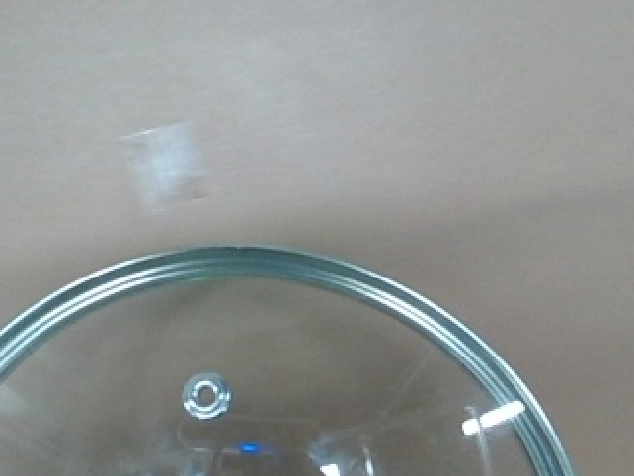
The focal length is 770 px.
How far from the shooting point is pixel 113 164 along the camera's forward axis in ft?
0.938

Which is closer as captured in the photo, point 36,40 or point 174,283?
point 174,283

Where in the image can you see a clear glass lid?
[243,384]

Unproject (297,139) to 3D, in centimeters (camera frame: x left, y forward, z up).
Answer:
(0.8, 29.1, 3.7)

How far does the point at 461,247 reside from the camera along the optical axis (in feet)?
0.986

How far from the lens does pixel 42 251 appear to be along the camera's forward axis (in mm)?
287

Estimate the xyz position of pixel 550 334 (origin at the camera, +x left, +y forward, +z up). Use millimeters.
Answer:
(-92, 307, -39)

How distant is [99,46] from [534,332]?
0.653 feet

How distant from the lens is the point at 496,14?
29.3 centimetres

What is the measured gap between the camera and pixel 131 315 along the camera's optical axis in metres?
0.268

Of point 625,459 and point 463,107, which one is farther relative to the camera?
point 625,459

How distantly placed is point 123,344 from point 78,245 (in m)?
0.046

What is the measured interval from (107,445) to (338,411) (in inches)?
3.29

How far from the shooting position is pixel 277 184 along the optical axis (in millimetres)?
292

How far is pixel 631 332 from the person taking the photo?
0.310 metres

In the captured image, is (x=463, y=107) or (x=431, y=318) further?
(x=463, y=107)

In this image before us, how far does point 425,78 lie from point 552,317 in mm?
105

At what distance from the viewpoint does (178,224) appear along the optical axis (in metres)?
0.290
